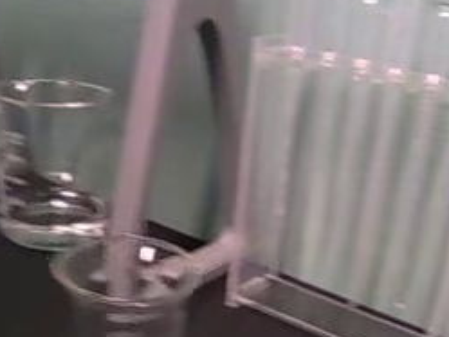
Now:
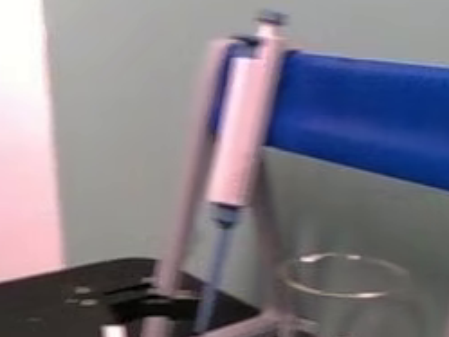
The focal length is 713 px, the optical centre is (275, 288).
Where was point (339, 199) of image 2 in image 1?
[56, 33]
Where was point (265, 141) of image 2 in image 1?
out of view
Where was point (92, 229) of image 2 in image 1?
out of view
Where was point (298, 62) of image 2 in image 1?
out of view
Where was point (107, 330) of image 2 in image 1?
out of view
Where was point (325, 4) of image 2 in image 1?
out of view
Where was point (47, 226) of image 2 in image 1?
out of view
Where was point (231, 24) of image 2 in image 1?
out of view
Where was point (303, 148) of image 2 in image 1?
out of view
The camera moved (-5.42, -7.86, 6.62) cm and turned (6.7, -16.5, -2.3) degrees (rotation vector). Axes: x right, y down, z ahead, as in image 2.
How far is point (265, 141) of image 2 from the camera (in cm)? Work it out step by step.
In image 1: out of view, so can't triangulate
Depth ≈ 51.4 cm
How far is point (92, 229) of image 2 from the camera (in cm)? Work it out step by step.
In image 1: out of view, so can't triangulate
Depth ≈ 103.4 cm
